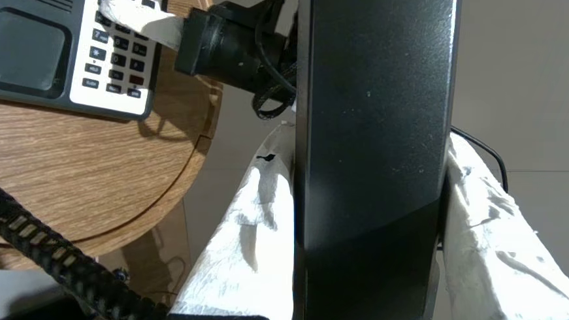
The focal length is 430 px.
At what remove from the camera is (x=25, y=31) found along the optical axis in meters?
0.352

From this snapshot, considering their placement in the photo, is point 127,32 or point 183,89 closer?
point 127,32

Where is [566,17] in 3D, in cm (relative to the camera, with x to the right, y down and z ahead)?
(51.1, -25.8, 71.2)

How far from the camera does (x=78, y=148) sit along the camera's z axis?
426 millimetres

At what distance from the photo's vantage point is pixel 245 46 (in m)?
0.374

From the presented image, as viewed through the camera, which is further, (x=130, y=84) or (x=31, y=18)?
(x=130, y=84)

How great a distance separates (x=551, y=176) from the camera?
0.764 m

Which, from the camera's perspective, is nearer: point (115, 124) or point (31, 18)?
point (31, 18)

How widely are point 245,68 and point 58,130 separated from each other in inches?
7.23

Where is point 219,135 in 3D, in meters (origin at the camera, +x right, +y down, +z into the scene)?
(-0.170, -0.066, 1.159)

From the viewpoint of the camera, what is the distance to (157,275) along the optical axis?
1.297m

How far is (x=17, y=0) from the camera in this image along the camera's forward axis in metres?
0.340

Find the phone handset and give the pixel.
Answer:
[375,82]

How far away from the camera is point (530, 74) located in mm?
756

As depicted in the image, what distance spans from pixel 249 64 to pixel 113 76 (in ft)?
0.436

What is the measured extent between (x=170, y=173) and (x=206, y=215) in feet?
2.532

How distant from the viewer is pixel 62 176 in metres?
0.410

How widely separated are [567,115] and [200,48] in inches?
27.69
